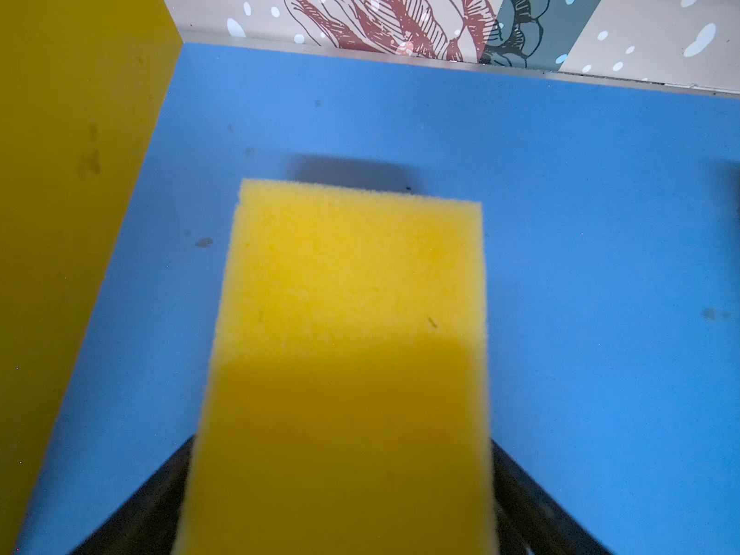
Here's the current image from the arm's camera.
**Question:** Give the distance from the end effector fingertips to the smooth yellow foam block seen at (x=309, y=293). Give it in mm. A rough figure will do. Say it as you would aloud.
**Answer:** forty-nine millimetres

